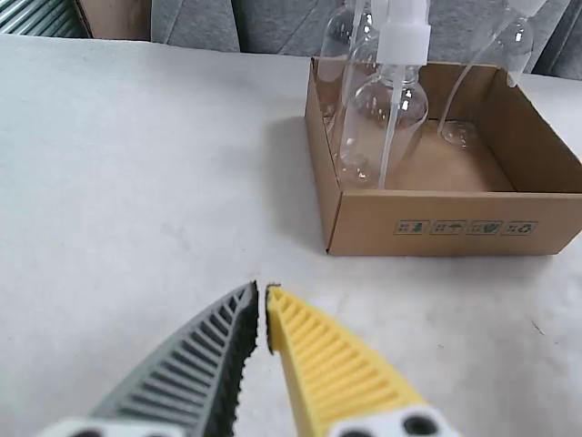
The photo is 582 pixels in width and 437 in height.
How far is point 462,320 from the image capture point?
0.23m

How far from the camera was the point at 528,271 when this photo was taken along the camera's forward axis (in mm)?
260

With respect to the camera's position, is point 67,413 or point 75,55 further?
point 75,55

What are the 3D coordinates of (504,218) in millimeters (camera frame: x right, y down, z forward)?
(122, -1, 236)

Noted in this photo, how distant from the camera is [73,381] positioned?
19.5 centimetres

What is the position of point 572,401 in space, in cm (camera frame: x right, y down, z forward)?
(14.0, 9.1, 20.4)

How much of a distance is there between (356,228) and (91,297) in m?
0.15

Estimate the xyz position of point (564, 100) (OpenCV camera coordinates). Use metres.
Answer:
(0.278, -0.122, 0.419)

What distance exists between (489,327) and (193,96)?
30.3 cm

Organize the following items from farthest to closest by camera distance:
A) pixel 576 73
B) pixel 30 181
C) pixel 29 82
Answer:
pixel 576 73 → pixel 29 82 → pixel 30 181

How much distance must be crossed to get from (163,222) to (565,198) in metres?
0.24

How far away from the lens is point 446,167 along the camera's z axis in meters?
0.33

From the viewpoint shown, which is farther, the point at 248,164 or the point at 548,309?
the point at 248,164

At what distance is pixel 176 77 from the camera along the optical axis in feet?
1.30

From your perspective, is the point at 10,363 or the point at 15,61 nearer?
the point at 10,363

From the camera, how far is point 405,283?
0.812ft

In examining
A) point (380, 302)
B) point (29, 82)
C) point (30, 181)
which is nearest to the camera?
point (380, 302)

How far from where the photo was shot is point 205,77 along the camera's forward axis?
1.316 feet

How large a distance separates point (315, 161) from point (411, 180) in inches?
2.95

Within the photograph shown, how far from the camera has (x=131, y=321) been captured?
218 millimetres

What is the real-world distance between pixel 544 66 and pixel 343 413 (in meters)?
0.51

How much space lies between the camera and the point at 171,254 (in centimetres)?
25.1

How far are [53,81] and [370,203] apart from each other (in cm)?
32.9
